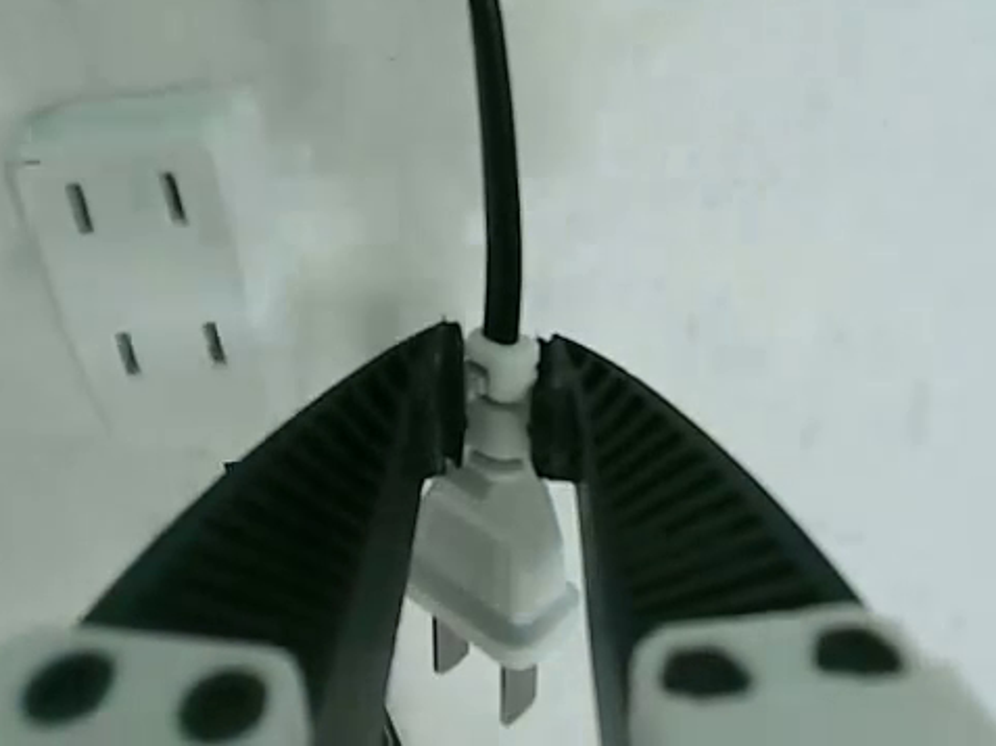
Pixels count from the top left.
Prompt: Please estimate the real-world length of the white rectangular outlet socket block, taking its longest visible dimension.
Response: Maybe 5.8 centimetres.

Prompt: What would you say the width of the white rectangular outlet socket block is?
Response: I'd say 3.6 centimetres.

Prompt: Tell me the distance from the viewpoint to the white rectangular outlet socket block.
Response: The camera is 14.8 centimetres from the white rectangular outlet socket block.

